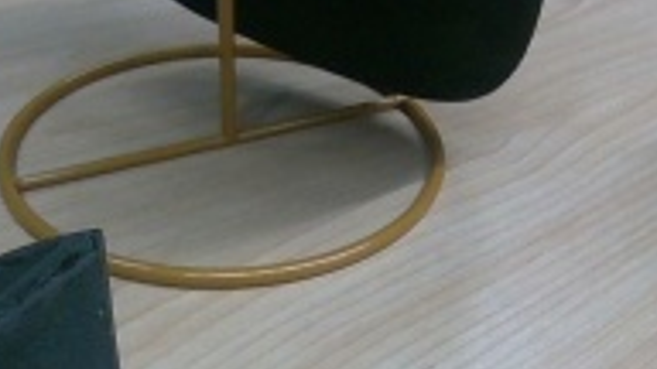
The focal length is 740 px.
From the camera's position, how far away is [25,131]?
0.932 ft

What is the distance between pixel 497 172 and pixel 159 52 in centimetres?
15.9

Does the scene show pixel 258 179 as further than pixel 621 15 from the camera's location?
No

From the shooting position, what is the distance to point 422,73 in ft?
0.81

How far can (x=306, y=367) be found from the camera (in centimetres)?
19.5

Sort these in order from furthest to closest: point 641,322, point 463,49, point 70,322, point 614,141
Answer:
1. point 614,141
2. point 463,49
3. point 641,322
4. point 70,322

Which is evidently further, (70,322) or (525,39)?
(525,39)

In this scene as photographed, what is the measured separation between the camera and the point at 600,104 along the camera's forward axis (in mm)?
328

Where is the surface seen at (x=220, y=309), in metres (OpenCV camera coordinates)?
(-0.030, 0.036, 0.212)

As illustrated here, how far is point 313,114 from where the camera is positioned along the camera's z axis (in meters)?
0.31

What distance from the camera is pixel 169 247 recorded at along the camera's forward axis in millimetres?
233

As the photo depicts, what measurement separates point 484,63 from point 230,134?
9.8 cm

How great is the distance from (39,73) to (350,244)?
16.9cm

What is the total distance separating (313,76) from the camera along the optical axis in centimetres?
33.1

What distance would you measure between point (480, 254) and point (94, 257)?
16.7 centimetres

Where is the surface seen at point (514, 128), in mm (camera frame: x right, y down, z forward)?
(78, -24, 306)

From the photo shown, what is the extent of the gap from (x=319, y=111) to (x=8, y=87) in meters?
0.13

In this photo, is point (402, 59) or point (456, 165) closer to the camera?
point (402, 59)

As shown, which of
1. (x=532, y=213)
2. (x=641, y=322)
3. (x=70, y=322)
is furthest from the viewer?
(x=532, y=213)

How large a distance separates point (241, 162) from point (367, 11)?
74 mm

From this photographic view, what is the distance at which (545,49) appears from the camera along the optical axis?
37.3 cm

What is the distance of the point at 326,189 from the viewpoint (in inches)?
10.34

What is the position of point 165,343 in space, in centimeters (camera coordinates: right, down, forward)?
(-4.3, 4.3, 20.1)
